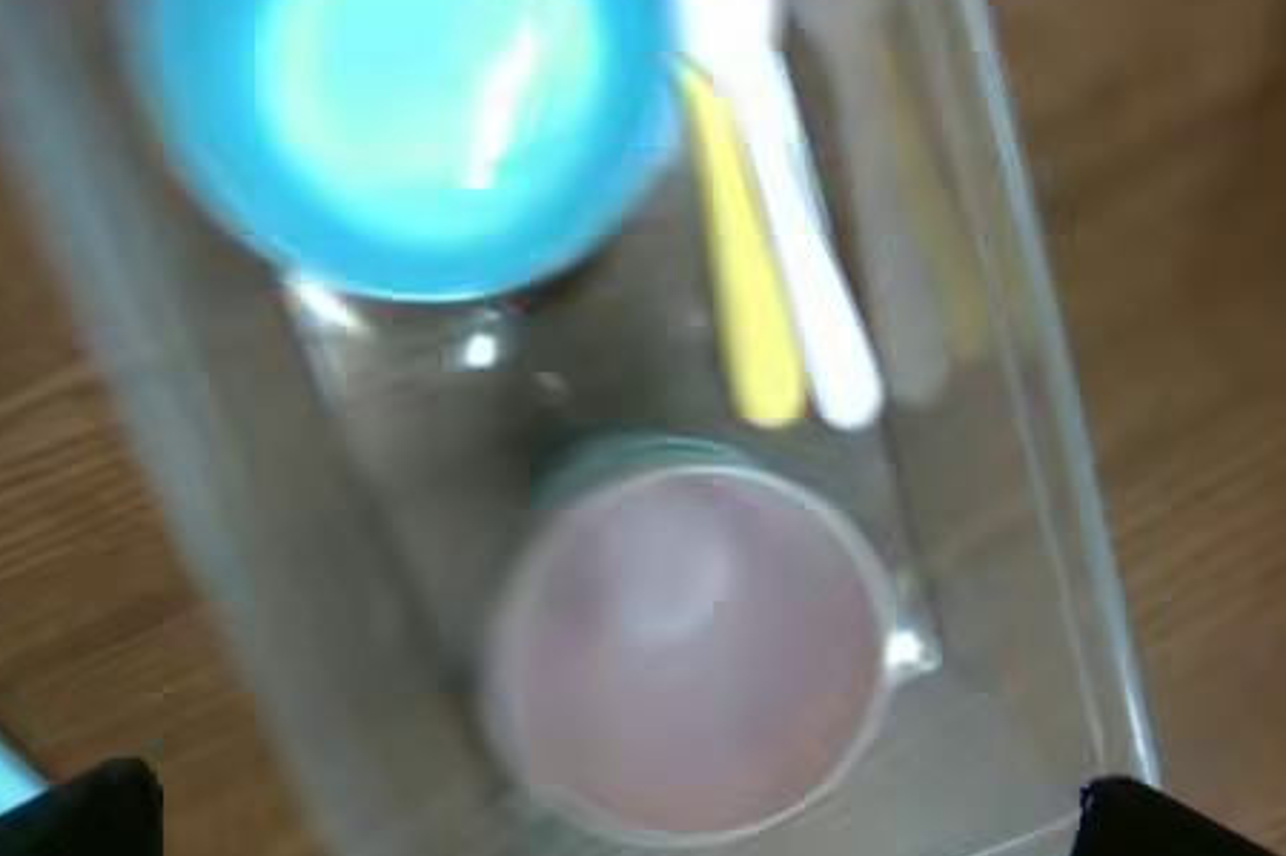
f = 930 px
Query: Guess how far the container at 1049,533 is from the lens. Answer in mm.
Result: 309 millimeters
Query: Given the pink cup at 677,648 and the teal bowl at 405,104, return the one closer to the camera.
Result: The pink cup
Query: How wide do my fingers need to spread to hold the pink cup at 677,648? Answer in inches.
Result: 3.1 inches
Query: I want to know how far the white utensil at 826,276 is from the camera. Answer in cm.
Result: 27.9 centimeters
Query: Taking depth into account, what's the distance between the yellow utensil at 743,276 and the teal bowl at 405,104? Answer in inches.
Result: 4.2 inches
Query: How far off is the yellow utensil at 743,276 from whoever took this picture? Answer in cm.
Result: 27.7 centimeters
